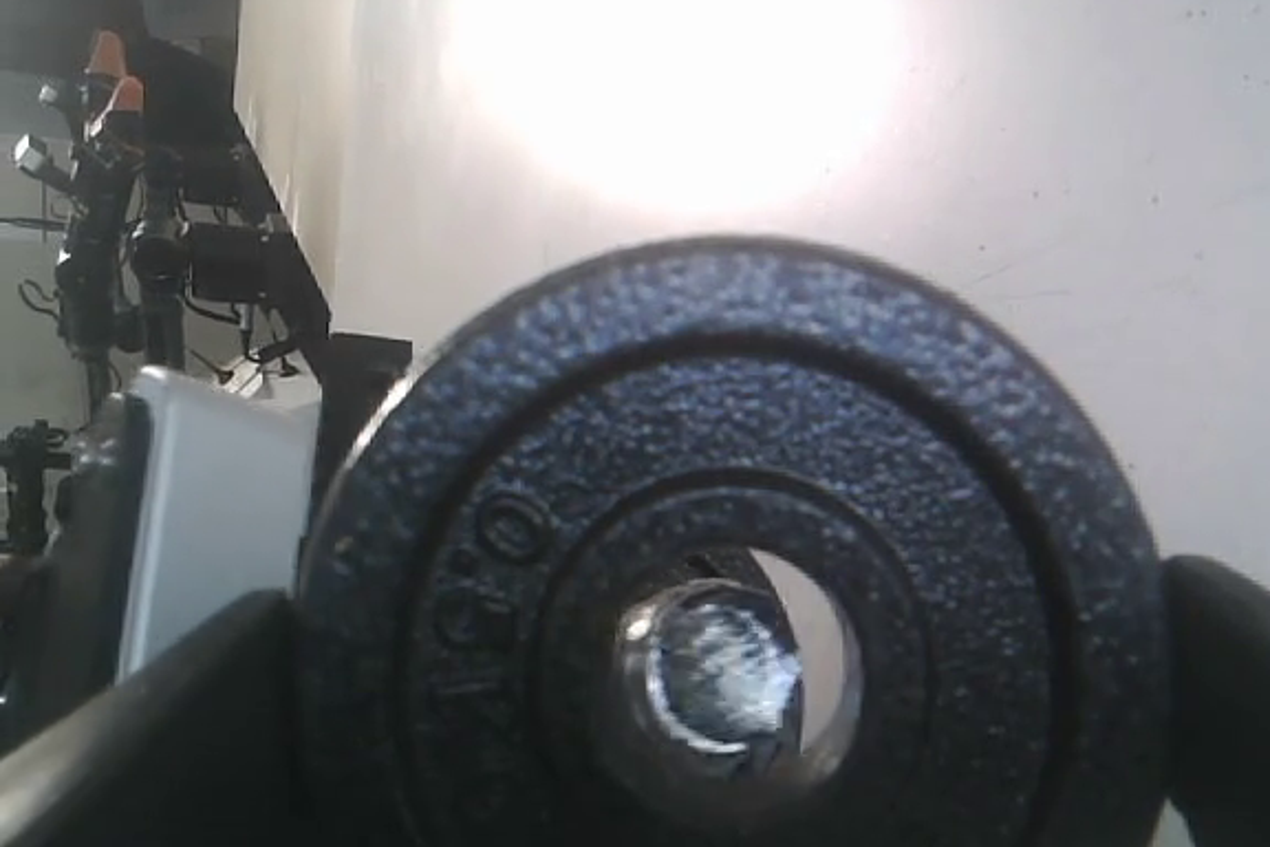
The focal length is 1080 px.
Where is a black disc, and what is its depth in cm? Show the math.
Pixel: (673, 402)
Edge pixels: (303, 615), (1160, 615)
Apparent size = 1160 − 303 = 857 px
Physical size ≈ 7.5 cm
Distance = focal length × physical size ÷ apparent size = 1080 × 7.5 ÷ 857 = 9.5 cm
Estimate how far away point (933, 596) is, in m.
0.096
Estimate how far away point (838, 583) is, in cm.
9.6
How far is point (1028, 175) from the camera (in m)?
0.232
